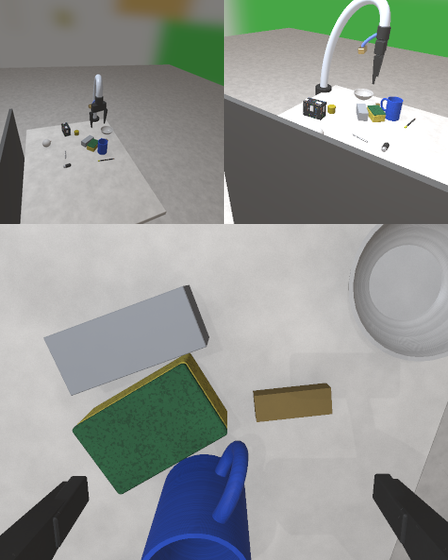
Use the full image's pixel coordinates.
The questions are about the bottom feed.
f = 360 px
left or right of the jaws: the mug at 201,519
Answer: Left
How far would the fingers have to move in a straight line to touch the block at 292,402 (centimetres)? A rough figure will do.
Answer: 15 centimetres
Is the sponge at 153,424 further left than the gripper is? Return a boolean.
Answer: True
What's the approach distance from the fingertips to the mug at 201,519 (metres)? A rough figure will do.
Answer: 0.08 metres
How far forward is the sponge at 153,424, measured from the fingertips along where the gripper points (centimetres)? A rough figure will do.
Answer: 11 centimetres
